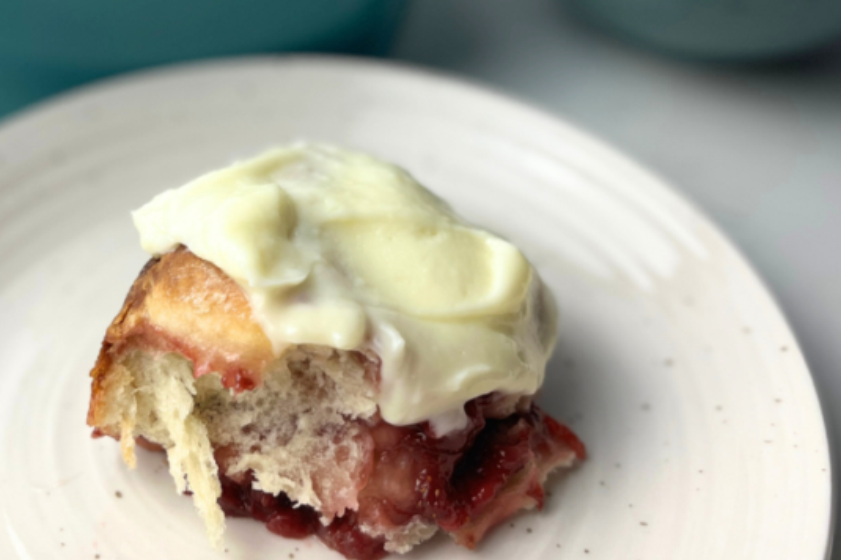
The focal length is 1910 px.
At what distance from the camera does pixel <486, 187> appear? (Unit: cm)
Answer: 48.4 cm or so.
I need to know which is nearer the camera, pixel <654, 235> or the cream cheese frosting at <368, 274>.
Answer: the cream cheese frosting at <368, 274>
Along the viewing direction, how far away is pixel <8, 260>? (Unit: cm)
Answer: Around 45.9 cm.
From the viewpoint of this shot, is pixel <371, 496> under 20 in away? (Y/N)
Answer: Y.
